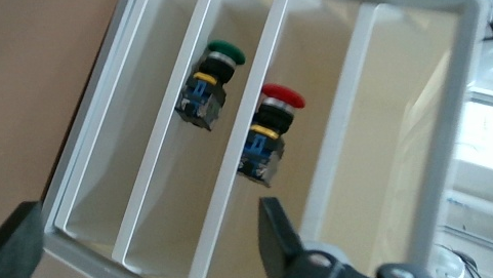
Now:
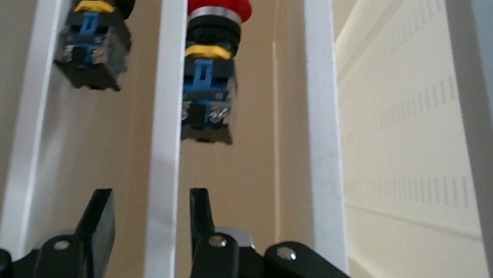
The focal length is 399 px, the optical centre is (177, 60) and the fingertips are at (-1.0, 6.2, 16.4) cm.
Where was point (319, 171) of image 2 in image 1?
[305, 225]
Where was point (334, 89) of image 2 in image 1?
[328, 182]
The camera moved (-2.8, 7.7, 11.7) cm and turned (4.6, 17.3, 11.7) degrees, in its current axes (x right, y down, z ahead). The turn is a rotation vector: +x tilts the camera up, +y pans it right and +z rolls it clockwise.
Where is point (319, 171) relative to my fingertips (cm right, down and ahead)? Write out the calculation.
In image 1: (305, 225)
Lens distortion: small
Corrected for the turn = (305, 225) rotated by (-4.6, -17.3, -11.7) degrees = (216, 235)
Shift in x = 216 − 319 = -103 px
Pixels from centre = 216 − 177 = 39 px
Depth = (focal length × move right − pixels from centre × move ahead) / shift = (399 × (-2.8) − 39 × 11.7) / (-103) = (-1117.2 − 456.3) / (-103) = -1573.5 / (-103) = 15.3 cm
Right of the camera = (x − centre x) × depth / focal length = (319 − 177) × 15.3 / 399 = 5.4 cm
Down from the camera = (y − centre y) × depth / focal length = (171 − 60) × 15.3 / 399 = 4.3 cm
Offset = (right, down, depth) − fingertips = (5.4, 4.3, 15.3) − (-1.0, 6.2, 16.4) = (6.4, -1.9, -1.1) cm
If I closed now, would that point be between the fingertips? no
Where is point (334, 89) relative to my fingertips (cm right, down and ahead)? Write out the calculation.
In image 1: (328, 182)
Lens distortion: small
Corrected for the turn = (328, 182) rotated by (-4.6, -17.3, -11.7) degrees = (227, 188)
Shift in x = 227 − 334 = -107 px
Pixels from centre = 227 − 177 = 50 px
Depth = (focal length × move right − pixels from centre × move ahead) / shift = (399 × (-2.8) − 50 × 11.7) / (-107) = (-1117.2 − 585) / (-107) = -1702.2 / (-107) = 15.9 cm
Right of the camera = (x − centre x) × depth / focal length = (334 − 177) × 15.9 / 399 = 6.3 cm
Down from the camera = (y − centre y) × depth / focal length = (89 − 60) × 15.9 / 399 = 1.2 cm
Offset = (right, down, depth) − fingertips = (6.3, 1.2, 15.9) − (-1.0, 6.2, 16.4) = (7.3, -5.0, -0.5) cm
If I closed now, would that point be between the fingertips? no
